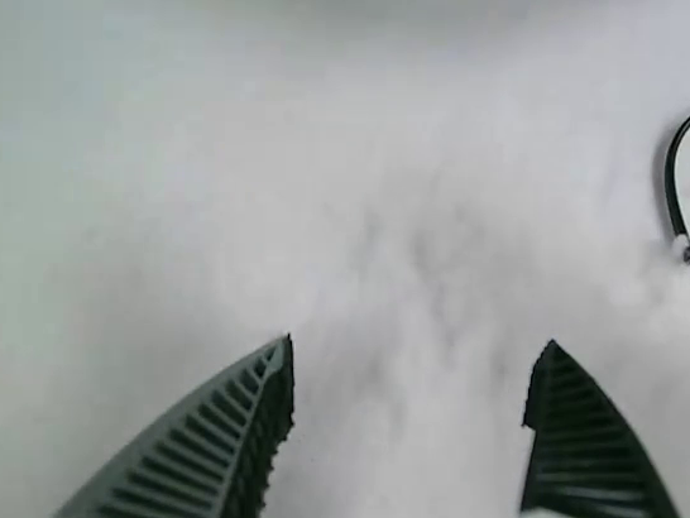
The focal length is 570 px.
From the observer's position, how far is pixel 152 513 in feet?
0.261

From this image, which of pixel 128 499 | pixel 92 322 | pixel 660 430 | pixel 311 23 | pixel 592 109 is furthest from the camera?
pixel 311 23

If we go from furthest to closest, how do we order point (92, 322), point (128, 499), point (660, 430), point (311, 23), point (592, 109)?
point (311, 23)
point (592, 109)
point (92, 322)
point (660, 430)
point (128, 499)

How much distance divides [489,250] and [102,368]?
127mm

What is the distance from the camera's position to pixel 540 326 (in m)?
0.176

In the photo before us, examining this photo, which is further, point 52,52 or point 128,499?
point 52,52

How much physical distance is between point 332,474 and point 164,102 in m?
0.153

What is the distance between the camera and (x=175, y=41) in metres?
0.239

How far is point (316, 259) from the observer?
0.190m

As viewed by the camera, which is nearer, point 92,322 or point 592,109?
point 92,322

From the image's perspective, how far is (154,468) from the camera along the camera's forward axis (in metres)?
0.087

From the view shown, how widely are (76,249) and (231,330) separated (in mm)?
66

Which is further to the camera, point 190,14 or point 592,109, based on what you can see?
point 190,14

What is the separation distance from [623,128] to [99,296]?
190mm

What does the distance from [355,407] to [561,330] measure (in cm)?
6.5

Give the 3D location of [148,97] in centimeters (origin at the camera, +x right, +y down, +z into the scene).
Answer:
(-7.9, -6.5, 22.5)

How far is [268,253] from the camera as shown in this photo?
0.630ft

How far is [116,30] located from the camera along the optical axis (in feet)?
0.798

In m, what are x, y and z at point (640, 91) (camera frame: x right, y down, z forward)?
(0.107, -0.061, 0.214)

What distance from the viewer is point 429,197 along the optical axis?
19.8 centimetres

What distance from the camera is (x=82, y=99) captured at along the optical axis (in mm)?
227

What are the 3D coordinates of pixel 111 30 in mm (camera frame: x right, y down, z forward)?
(-102, -100, 244)

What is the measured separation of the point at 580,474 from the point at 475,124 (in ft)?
0.479
